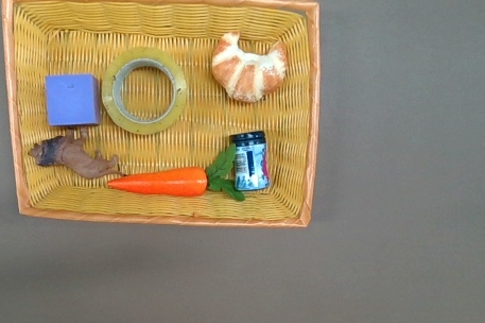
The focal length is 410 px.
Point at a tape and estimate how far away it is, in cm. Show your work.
Position in the image: (137, 57)
Opposite edges: (144, 48), (144, 134)
Span in the image = 134 - 48 = 86 px
Physical span ~ 11.0 cm
Distance from the camera = focal length * physical span / span in the image = 410 * 11.0 / 86 = 52.4 cm
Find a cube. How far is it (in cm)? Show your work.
Position in the image: (71, 92)
Opposite edges: (71, 74), (74, 126)
Span in the image = sqrt((74 - 71)**2 + (126 - 74)**2) = 52 px
Physical span ~ 6.5 cm
Distance from the camera = focal length * physical span / span in the image = 410 * 6.5 / 52 = 51.2 cm
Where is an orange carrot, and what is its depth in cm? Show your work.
Position in the image: (187, 181)
Opposite edges: (107, 181), (207, 181)
Span in the image = 207 - 107 = 100 px
Physical span ~ 14.2 cm
Distance from the camera = focal length * physical span / span in the image = 410 * 14.2 / 100 = 58.2 cm
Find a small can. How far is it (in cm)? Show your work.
Position in the image: (250, 164)
Opposite edges: (247, 133), (253, 189)
Span in the image = sqrt((253 - 247)**2 + (189 - 133)**2) = 56 px
Physical span ~ 7.6 cm
Distance from the camera = focal length * physical span / span in the image = 410 * 7.6 / 56 = 55.6 cm
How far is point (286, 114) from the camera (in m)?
0.57
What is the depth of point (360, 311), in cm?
64.2
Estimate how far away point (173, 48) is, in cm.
57.2
